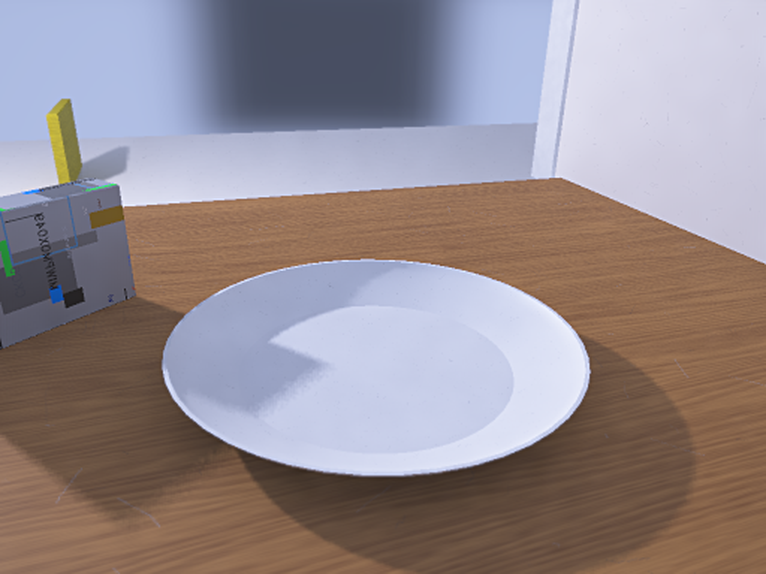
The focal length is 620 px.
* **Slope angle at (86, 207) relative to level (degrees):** 90
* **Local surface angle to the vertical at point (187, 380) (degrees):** 59
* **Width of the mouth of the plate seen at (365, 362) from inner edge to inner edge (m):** 0.205
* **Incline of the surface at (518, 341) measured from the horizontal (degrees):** 24
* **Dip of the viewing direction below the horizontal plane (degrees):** 24
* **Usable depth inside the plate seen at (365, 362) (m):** 0.018
